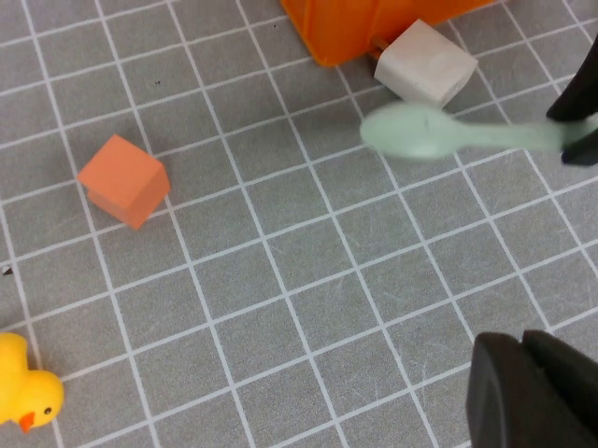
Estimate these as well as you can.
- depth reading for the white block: 410 millimeters
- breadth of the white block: 60 millimeters
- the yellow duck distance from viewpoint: 293 millimeters
